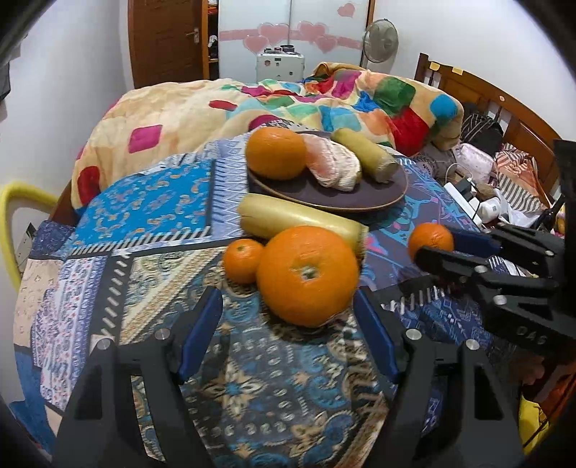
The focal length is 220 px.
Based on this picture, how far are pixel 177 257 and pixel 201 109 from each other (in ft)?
1.54

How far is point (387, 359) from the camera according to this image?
65 mm

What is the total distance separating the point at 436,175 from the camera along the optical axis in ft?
2.08

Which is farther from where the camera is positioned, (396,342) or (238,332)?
(238,332)

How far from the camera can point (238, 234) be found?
0.20 meters

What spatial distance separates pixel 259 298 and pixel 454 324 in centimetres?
16.1

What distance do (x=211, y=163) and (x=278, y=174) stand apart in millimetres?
117

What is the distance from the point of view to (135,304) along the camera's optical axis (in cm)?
13.9

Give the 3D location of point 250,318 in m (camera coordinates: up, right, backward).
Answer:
(-0.059, -0.026, -0.142)

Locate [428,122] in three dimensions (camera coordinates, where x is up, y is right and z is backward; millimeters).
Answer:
(321, 409, -493)

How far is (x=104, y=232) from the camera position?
0.625ft

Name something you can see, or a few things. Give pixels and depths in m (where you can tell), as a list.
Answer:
- multicoloured blanket (216, 108): 0.497 m
- large orange (308, 275): 0.116 m
- yellow cylindrical fruit (299, 221)
- small mandarin (243, 261): 0.148 m
- dark brown plate (360, 196): 0.229 m
- patterned cloth (144, 259): 0.171 m

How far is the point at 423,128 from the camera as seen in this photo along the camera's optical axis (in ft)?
1.66

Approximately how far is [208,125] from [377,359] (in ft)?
1.75

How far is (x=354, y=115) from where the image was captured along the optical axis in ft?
1.80

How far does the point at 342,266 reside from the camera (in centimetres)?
12.0

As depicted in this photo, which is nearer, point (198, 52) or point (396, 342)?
point (396, 342)

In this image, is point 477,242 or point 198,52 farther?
point 198,52
